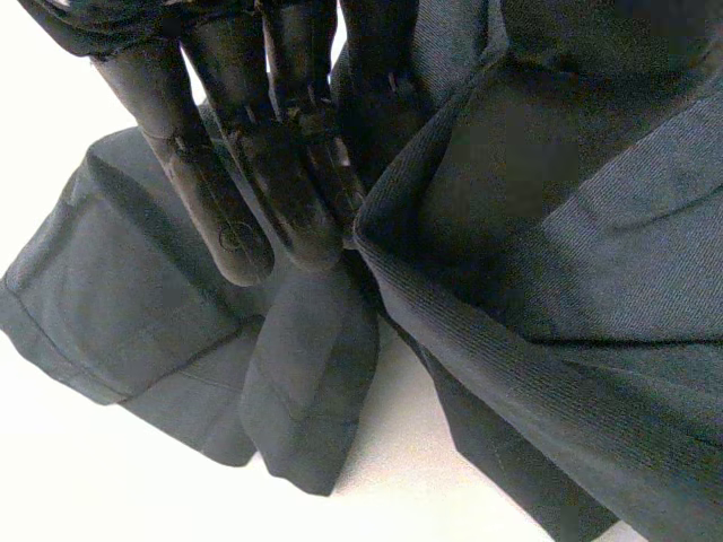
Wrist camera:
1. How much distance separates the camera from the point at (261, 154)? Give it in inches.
approximately 4.9 in
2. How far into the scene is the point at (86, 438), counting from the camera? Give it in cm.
approximately 22.9 cm
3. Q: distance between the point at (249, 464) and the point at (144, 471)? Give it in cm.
approximately 5.5 cm
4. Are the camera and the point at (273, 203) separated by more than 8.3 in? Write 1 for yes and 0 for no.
0
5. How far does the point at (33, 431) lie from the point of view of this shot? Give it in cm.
approximately 24.2 cm
